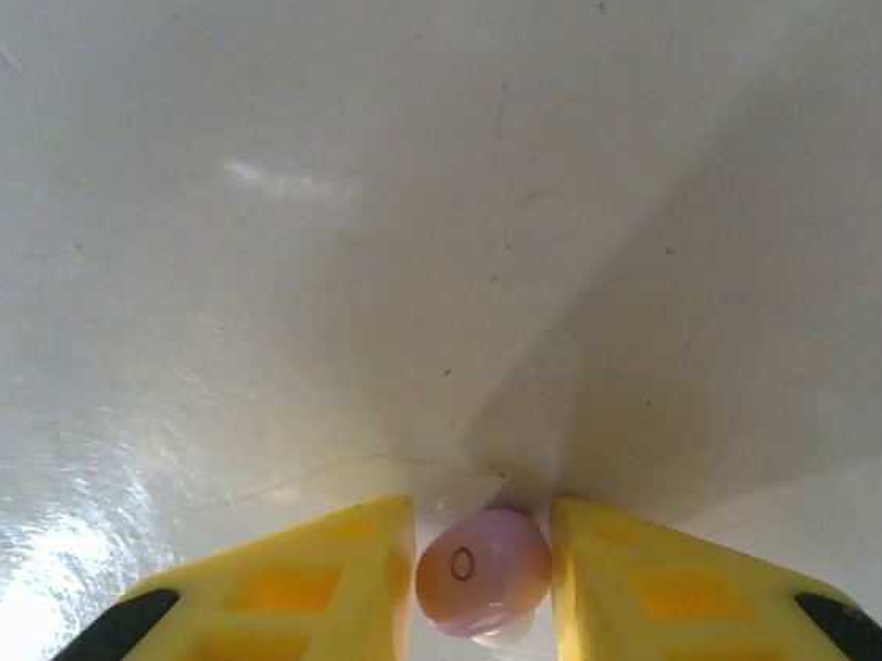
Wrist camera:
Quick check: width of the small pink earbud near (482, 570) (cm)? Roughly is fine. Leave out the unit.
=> 2
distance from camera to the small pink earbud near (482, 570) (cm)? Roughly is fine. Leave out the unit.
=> 8
